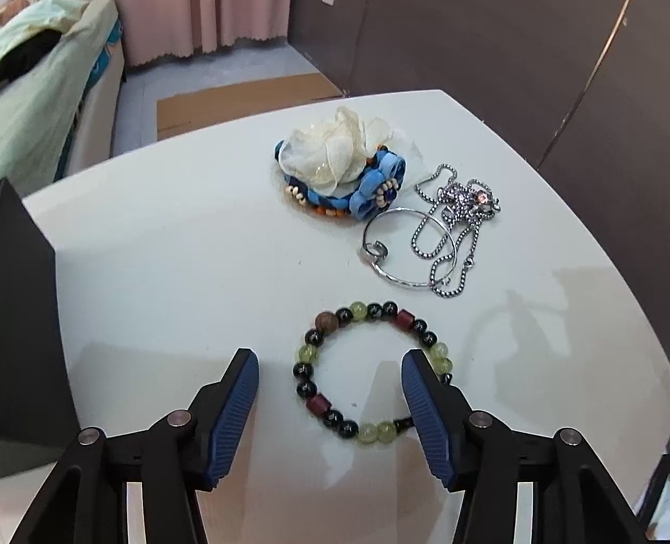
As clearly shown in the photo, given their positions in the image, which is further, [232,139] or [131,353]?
[232,139]

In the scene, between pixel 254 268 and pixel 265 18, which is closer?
pixel 254 268

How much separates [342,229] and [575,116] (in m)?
0.54

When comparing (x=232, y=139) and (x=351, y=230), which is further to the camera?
(x=232, y=139)

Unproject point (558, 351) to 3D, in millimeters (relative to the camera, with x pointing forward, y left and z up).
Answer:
(141, -121, -43)

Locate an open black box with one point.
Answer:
(16, 327)

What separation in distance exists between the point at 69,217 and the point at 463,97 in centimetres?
74.9

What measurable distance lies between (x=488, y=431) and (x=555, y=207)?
0.669 ft

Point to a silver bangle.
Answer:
[410,249]

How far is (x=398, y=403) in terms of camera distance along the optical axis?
0.396ft

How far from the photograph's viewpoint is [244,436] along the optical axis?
0.347ft

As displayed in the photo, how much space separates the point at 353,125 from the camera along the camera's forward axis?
165 millimetres

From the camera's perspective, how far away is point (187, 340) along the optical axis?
0.398 feet

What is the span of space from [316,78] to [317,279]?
125.3 centimetres

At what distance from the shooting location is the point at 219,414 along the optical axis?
74 mm

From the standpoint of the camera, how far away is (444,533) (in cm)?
9.2

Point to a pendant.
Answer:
[462, 212]

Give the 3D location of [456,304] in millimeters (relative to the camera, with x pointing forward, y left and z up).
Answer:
(149, -59, -16)

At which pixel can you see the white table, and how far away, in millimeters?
(168, 249), 143 millimeters

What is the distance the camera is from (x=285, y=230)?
0.16 meters

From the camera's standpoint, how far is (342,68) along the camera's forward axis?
1011 millimetres
